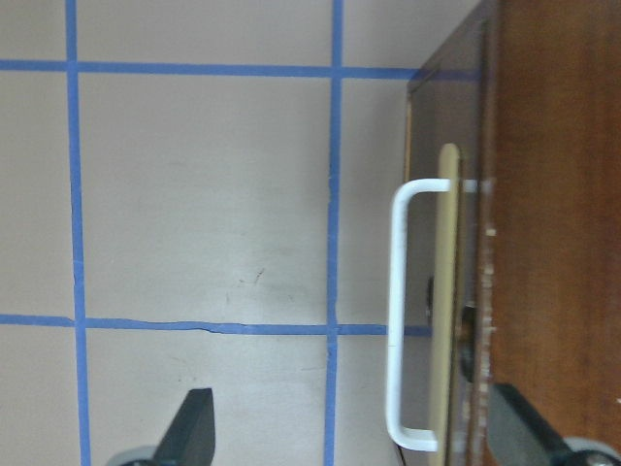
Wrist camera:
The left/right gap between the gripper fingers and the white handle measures 2.0 inches to the right.
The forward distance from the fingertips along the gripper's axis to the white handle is 4.6 inches.
